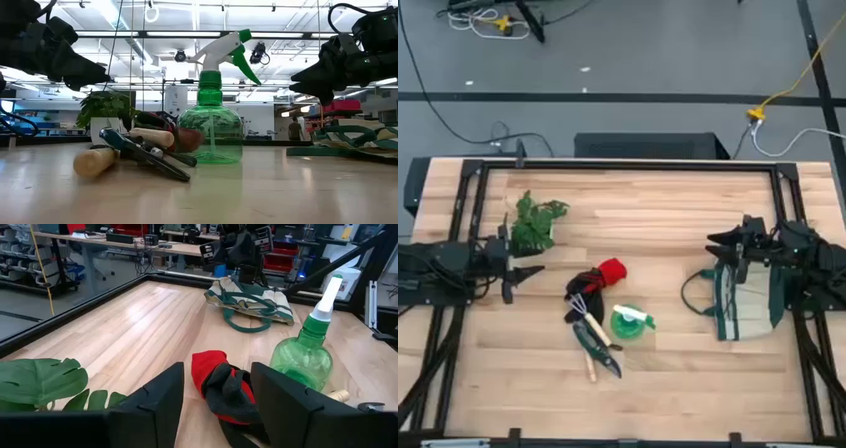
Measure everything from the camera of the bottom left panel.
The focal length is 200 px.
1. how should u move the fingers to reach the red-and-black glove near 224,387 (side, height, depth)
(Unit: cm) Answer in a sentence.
Travel 1.6 centimetres right, 7.3 centimetres down and 9.6 centimetres forward.
